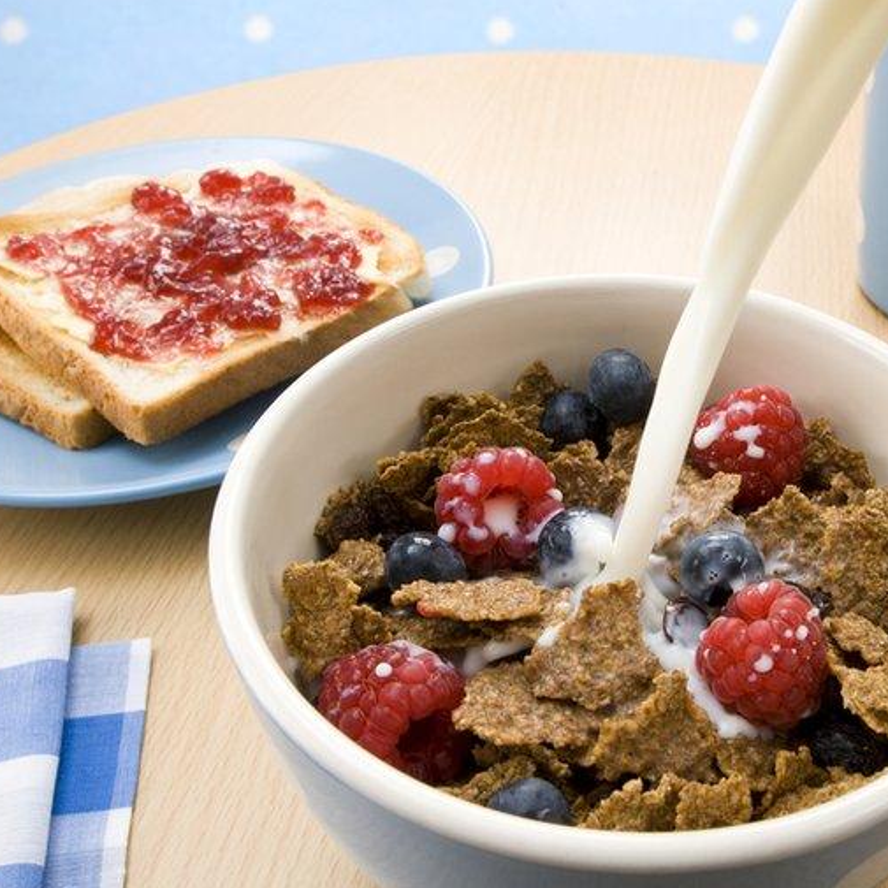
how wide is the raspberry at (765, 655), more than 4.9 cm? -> no
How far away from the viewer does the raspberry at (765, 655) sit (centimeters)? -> 29.0
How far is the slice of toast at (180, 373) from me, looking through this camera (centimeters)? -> 43.3
